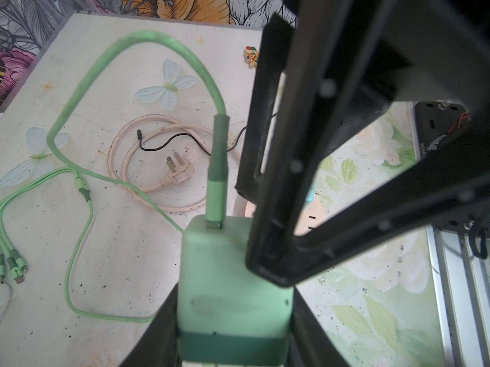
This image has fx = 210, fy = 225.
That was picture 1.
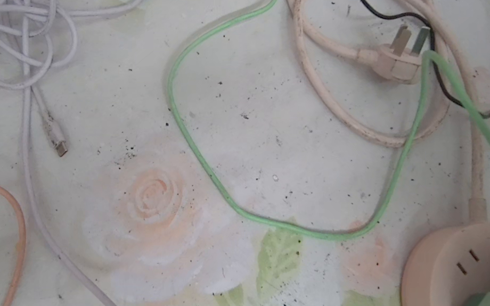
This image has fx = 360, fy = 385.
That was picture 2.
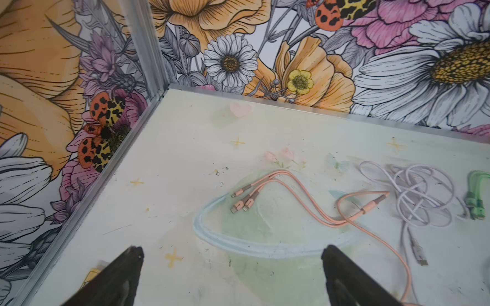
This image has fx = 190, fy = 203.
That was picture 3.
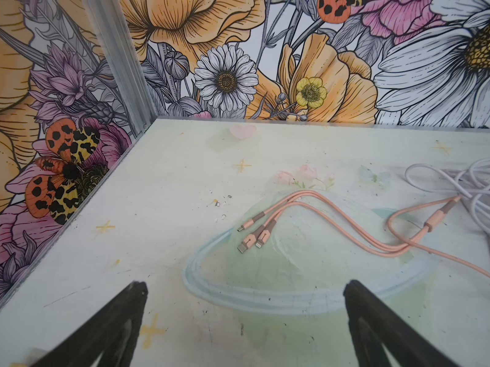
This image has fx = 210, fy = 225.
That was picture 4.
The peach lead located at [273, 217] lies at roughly 25.6 cm from the camera.
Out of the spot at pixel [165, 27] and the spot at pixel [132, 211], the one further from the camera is the spot at pixel [165, 27].
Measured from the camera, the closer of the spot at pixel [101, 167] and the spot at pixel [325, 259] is the spot at pixel [325, 259].
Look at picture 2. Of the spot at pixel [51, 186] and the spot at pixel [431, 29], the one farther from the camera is the spot at pixel [431, 29].
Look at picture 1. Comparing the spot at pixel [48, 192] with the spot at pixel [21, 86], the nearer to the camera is the spot at pixel [48, 192].
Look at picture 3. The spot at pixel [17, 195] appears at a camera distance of 22.7 cm.
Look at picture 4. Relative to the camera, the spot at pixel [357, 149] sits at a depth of 34.1 cm.
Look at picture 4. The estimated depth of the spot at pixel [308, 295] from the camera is 19.8 cm.
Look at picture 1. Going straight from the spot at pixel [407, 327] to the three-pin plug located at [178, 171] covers 32.6 cm.
